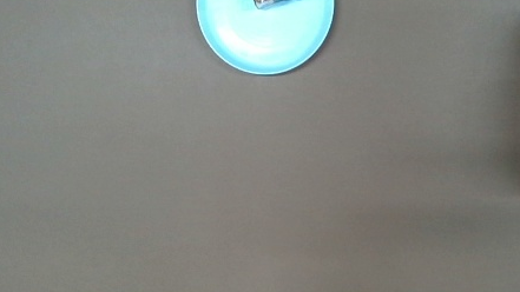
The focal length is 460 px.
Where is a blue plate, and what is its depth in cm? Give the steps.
Pixel: (269, 40)
Edges: (197, 2), (334, 2)
Span in pixels = 334 − 197 = 137 px
Actual span ≈ 18.5 cm
Depth = focal length × actual span ÷ span in pixels = 460 × 18.5 ÷ 137 = 62.1 cm
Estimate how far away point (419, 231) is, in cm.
66.3
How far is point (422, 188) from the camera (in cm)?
65.4
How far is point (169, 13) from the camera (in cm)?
63.7
